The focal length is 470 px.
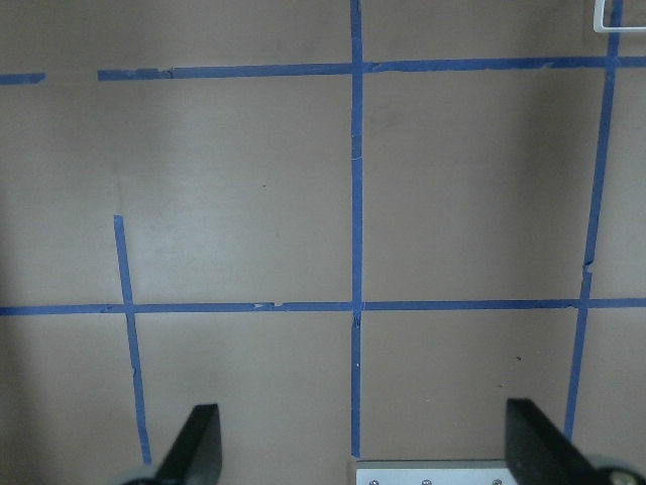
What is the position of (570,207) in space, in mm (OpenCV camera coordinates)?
(246, -35, 469)

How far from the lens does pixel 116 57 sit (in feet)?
1.47

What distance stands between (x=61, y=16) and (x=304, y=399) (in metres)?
0.46

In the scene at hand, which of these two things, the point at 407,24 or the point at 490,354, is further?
the point at 490,354

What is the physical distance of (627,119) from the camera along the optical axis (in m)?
0.45

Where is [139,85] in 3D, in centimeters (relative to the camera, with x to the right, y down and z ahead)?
(-17.9, -15.2, 45.4)

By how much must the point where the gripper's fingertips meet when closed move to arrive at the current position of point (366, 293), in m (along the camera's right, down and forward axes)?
(0.032, -0.004, 0.337)

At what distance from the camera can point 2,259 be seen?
500mm

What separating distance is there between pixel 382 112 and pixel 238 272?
8.60 inches

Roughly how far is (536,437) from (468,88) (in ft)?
1.27

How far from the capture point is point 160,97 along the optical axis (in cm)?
45.6

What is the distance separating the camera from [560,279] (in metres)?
0.49

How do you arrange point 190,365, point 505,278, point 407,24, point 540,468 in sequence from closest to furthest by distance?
1. point 540,468
2. point 407,24
3. point 505,278
4. point 190,365

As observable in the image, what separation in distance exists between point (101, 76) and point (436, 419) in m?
0.50

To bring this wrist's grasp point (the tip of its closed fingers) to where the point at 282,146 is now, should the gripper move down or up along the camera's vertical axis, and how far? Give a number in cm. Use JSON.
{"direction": "up", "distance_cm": 15.3}

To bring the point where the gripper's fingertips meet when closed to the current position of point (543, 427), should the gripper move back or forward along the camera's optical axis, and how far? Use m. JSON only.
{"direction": "back", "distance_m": 0.037}

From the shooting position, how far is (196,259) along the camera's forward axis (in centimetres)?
49.4

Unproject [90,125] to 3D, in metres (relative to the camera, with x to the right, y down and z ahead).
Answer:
(-0.233, -0.116, 0.464)

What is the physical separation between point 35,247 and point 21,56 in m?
0.19

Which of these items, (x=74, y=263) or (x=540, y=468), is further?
(x=74, y=263)

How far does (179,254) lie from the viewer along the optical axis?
0.49m

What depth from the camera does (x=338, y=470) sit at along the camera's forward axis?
21.66 inches

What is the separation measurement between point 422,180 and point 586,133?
0.16 metres

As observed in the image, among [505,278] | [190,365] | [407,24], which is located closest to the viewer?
[407,24]

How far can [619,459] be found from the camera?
536 mm

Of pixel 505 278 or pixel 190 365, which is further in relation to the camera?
pixel 190 365

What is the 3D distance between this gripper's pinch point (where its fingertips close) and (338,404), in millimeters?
390
